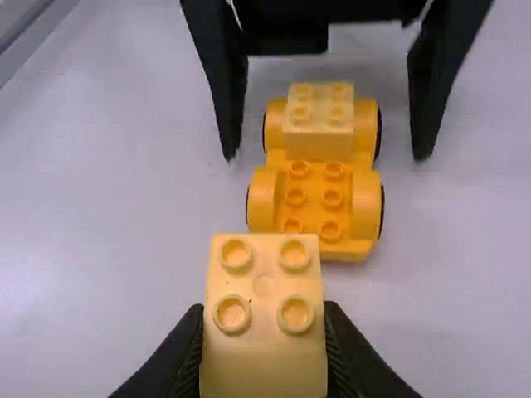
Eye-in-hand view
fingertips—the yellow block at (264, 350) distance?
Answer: Approximately 1.2 cm.
